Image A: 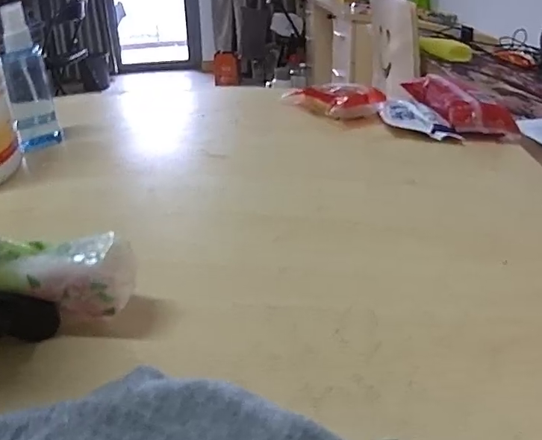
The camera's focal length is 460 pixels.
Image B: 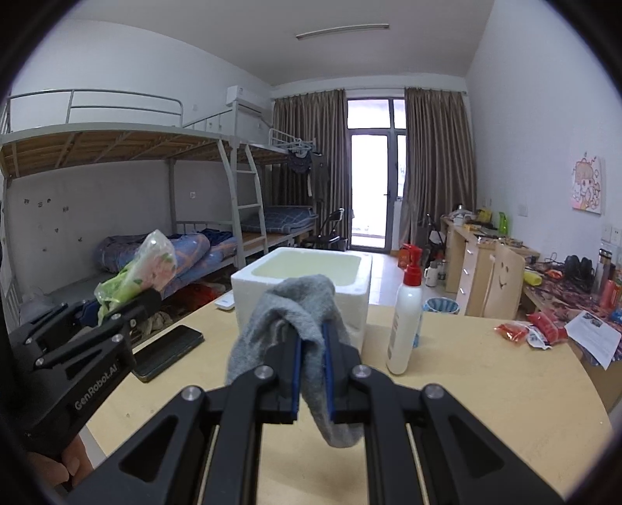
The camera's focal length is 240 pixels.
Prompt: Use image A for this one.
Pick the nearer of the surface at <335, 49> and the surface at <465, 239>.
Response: the surface at <465, 239>

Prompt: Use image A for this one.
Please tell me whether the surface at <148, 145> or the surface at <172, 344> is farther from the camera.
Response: the surface at <148, 145>

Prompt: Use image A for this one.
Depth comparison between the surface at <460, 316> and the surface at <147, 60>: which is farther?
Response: the surface at <147, 60>

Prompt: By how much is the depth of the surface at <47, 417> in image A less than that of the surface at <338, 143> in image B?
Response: 129.3 inches

